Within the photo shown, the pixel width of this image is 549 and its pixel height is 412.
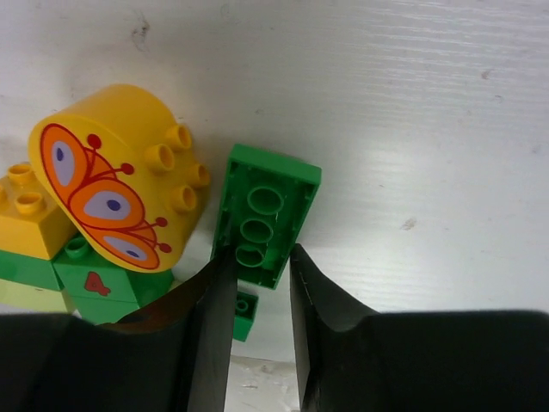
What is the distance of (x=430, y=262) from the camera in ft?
0.489

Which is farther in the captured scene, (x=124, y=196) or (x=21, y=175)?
(x=21, y=175)

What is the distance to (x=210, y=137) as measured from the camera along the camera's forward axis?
0.128m

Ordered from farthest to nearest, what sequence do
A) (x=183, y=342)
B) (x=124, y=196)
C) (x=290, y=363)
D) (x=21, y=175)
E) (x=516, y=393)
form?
(x=290, y=363)
(x=21, y=175)
(x=124, y=196)
(x=183, y=342)
(x=516, y=393)

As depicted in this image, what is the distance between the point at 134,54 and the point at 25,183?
7.2 cm

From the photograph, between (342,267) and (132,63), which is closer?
(132,63)

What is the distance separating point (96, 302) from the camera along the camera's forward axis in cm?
14.7

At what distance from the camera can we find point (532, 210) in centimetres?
12.8

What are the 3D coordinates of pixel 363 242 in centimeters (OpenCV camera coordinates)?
(3.9, 1.6, 14.7)

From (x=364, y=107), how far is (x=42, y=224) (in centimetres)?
12.5

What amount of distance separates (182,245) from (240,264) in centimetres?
3.6

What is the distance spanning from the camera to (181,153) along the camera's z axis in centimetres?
12.2

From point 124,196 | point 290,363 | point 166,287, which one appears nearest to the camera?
point 124,196

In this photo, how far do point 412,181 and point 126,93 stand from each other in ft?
0.353

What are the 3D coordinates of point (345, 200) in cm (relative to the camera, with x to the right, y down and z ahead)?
(2.8, -0.2, 13.6)

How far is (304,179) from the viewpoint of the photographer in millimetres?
117

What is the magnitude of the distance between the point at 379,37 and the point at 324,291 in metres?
0.077

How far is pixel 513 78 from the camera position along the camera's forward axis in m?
0.103

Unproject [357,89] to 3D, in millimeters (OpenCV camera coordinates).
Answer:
(27, -38, 111)

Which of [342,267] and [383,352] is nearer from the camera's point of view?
[383,352]

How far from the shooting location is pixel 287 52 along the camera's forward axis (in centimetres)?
10.8

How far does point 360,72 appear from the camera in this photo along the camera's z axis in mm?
108

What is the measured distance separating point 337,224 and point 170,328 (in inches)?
3.76
